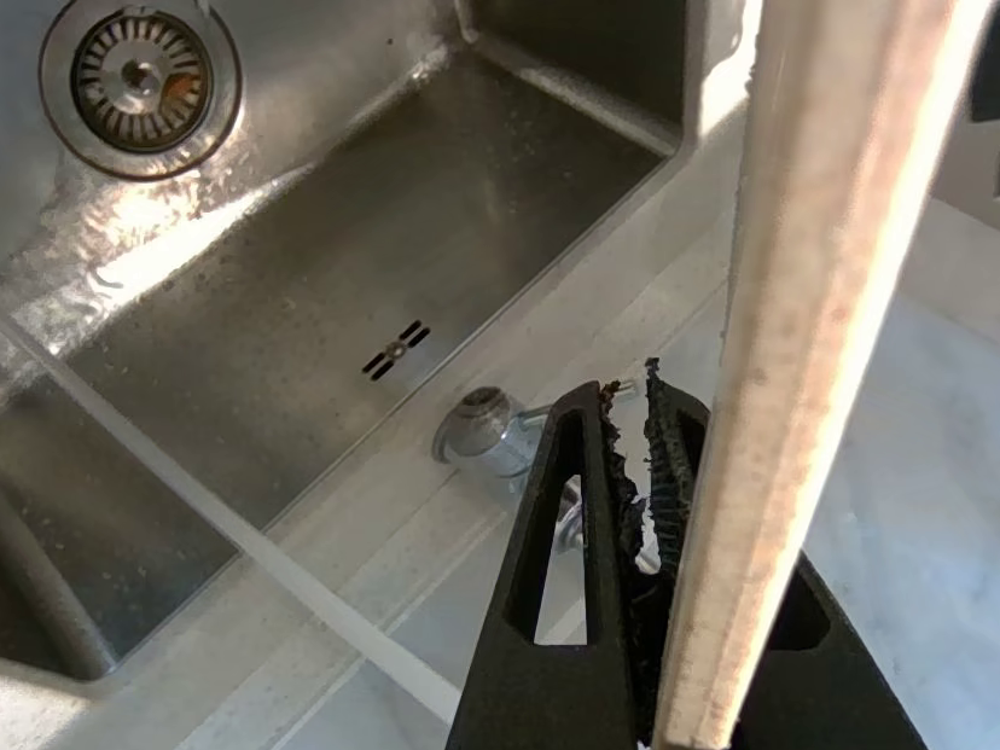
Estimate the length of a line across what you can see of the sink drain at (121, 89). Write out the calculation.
Real size ~ 11.0 cm
Edges: (41, 89), (238, 89)
Size in pixels = 238 - 41 = 197 px
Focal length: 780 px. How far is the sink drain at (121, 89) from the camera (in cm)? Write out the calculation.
Depth = focal length * real size / size in pixels = 780 * 11.0 / 197 = 43.6 cm
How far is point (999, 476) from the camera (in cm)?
54.5
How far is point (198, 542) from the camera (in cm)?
46.2
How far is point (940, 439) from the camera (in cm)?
56.0
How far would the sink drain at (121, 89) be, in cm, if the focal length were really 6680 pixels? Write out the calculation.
Depth = focal length * real size / size in pixels = 6680 * 11.0 / 197 = 373.0 cm
